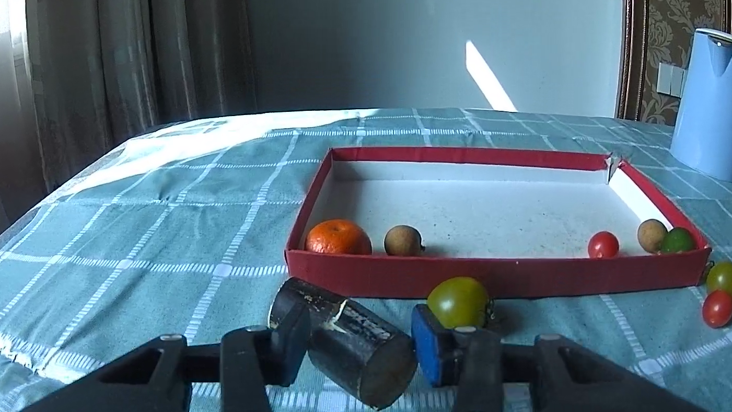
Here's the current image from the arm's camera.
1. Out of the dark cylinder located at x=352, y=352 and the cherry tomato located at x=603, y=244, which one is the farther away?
The cherry tomato, by depth.
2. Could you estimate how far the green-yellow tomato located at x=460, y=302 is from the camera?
The depth is 19.6 cm.
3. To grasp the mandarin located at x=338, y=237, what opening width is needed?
Something like 3.9 cm.
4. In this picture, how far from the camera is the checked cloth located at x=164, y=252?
It's 28.6 cm away.
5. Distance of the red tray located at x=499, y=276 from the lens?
21.9 cm or so.
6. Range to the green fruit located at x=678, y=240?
The green fruit located at x=678, y=240 sits about 22.4 cm away.
